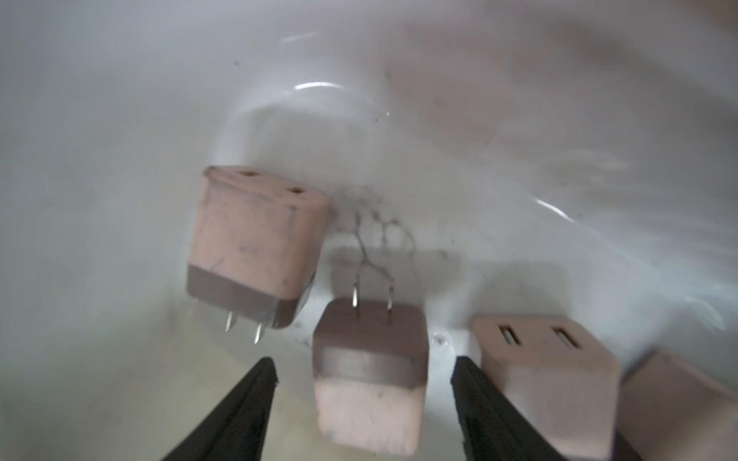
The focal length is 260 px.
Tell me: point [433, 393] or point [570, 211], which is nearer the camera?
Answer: point [570, 211]
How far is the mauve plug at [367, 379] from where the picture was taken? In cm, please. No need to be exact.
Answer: 9 centimetres
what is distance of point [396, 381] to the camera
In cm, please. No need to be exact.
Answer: 9 centimetres
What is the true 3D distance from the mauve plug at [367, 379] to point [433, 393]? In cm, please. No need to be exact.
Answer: 5 centimetres
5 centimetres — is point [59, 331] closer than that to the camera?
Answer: no
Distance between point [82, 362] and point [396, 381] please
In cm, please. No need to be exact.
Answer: 10 centimetres
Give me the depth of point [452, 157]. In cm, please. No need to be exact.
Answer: 9 centimetres
